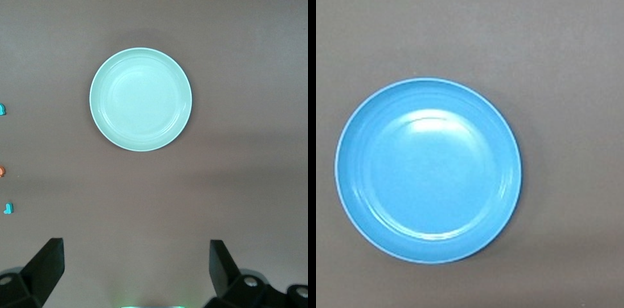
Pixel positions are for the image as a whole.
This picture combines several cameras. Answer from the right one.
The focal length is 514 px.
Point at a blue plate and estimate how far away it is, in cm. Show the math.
Position in the image: (429, 168)
Opposite edges: (335, 171), (521, 171)
Size in pixels = 521 - 335 = 186 px
True size ≈ 19.9 cm
Distance = focal length × true size / size in pixels = 514 × 19.9 / 186 = 55.0 cm
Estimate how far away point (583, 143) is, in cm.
56.4
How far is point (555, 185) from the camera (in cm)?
57.0
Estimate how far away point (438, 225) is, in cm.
56.7
